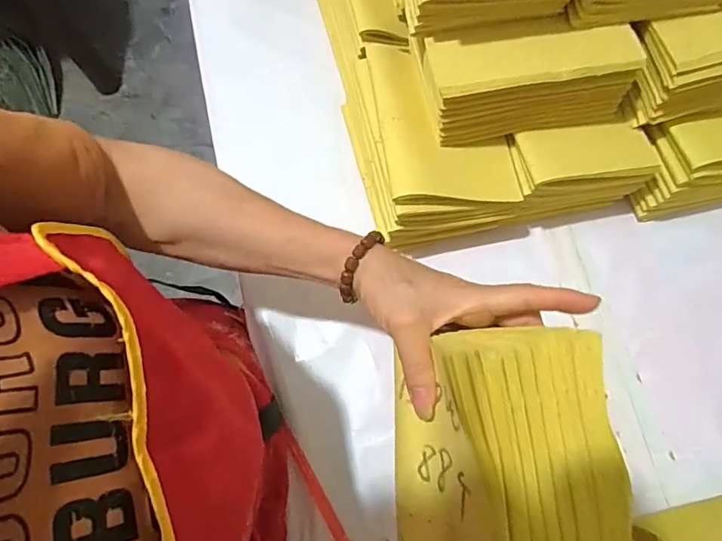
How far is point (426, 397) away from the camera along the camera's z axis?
0.305 metres

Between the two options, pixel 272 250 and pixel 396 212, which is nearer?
pixel 272 250

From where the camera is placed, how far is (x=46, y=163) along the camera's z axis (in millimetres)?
274

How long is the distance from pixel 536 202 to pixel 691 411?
0.767ft

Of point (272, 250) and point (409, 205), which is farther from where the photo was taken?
point (409, 205)

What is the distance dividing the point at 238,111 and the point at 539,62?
0.418 m

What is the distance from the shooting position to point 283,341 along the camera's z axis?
19.18 inches

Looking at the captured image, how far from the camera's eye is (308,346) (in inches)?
19.10

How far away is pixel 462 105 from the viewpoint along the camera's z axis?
1.282 ft

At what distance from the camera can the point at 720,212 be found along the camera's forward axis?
498 mm

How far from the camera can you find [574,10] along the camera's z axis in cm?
37.7

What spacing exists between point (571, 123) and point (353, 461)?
35.6 cm

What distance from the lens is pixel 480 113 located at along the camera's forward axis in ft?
1.321

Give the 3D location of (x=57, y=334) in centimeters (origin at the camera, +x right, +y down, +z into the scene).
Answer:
(-12.1, 2.6, 21.2)

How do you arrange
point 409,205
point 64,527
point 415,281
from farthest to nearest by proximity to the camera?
point 409,205
point 415,281
point 64,527

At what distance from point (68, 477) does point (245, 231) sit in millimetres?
181

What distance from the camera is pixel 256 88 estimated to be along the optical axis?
0.662 meters

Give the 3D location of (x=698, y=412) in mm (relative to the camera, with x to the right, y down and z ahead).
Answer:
(303, 128, 448)

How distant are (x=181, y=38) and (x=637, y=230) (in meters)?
1.585

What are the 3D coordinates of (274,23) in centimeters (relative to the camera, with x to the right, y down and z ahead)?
(-10.1, -28.8, 61.0)

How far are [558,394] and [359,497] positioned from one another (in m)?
0.269

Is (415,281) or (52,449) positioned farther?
(415,281)

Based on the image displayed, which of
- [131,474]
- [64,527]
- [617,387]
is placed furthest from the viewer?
[617,387]
